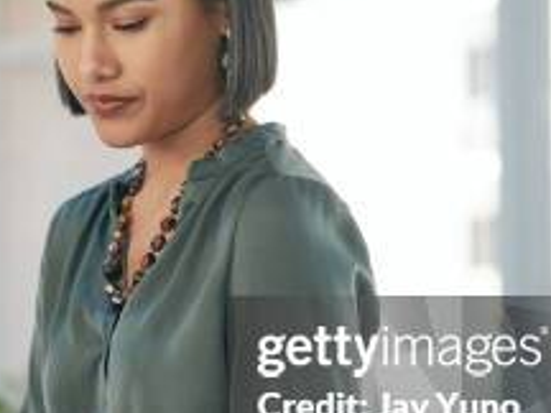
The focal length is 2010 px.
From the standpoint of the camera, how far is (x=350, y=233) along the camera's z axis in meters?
1.54

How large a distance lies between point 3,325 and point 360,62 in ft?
11.2

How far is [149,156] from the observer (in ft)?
5.42

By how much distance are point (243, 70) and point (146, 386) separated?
0.26 m

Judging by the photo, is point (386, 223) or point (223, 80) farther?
point (386, 223)

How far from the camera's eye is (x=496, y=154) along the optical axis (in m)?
7.66

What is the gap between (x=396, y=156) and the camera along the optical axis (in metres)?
8.12

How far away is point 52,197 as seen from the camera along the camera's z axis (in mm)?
10445

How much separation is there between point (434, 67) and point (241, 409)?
21.4 feet

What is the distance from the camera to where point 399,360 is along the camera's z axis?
182 cm

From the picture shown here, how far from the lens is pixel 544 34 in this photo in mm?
7457

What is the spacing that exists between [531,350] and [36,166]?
8581 millimetres

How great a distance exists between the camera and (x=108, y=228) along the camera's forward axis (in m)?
1.70

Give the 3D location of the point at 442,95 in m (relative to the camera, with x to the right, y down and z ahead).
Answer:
(0.65, -0.43, 7.89)

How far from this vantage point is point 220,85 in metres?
1.61

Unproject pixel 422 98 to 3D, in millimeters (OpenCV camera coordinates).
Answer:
(574, -427, 7984)

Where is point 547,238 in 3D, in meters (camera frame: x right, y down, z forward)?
(0.99, 0.12, 7.46)

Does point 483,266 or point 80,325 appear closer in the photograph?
point 80,325

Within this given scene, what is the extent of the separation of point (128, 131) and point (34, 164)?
359 inches

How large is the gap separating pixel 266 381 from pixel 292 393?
20 millimetres

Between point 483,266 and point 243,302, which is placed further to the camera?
point 483,266
